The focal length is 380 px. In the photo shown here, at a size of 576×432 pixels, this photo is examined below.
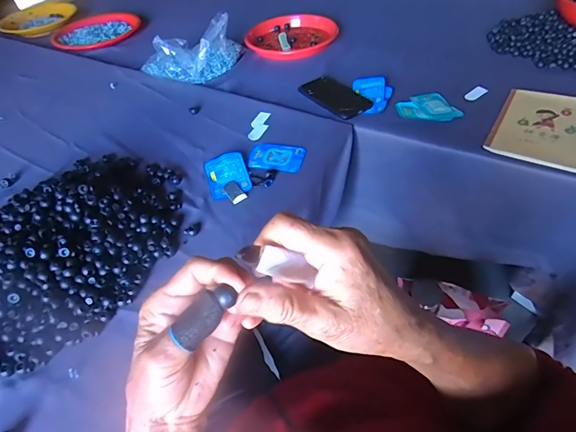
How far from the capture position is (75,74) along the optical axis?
37.90 inches

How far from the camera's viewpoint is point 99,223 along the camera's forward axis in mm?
512

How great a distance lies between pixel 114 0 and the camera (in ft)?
4.485

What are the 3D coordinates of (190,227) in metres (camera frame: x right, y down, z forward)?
(-0.141, 0.016, 0.547)

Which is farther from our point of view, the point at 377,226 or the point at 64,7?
the point at 64,7

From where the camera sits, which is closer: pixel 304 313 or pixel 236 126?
pixel 304 313

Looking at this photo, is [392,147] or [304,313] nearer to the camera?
[304,313]

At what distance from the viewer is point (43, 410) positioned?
1.319ft

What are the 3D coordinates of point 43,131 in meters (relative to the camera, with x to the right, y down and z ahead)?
(-0.509, -0.176, 0.784)

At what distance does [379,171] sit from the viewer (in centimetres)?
74.7

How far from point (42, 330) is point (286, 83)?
0.637 m

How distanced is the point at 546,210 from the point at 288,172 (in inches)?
16.43

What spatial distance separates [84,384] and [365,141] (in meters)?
0.571

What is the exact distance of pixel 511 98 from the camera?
27.40 inches

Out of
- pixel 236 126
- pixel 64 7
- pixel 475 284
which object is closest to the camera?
pixel 236 126

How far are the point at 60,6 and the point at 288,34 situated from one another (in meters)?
0.860

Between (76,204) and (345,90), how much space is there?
1.790ft

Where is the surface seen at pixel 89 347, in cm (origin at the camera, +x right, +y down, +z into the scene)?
(-23.2, 15.4, 44.2)

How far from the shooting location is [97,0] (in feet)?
4.483

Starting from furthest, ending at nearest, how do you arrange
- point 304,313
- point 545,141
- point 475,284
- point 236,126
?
point 475,284, point 236,126, point 545,141, point 304,313

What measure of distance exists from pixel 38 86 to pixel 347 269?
1.035m

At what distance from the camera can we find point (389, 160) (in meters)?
0.718

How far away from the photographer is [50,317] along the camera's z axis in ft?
1.477
